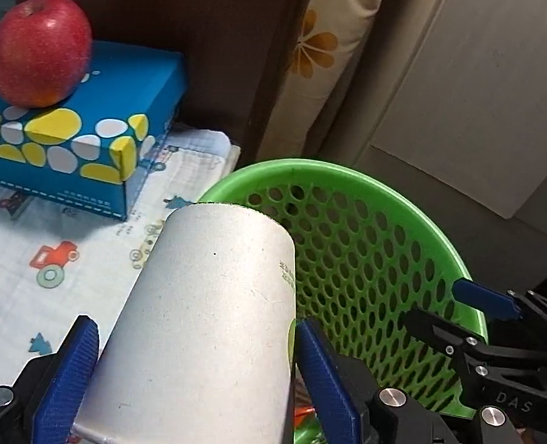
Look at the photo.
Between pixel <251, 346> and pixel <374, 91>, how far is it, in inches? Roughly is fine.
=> approximately 26 in
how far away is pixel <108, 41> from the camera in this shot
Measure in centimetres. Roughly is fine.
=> approximately 32 cm
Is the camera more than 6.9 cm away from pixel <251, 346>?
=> yes
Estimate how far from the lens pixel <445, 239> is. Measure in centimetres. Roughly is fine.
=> approximately 33 cm
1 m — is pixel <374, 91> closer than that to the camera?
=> yes
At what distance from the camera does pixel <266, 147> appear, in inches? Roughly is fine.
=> approximately 32 in
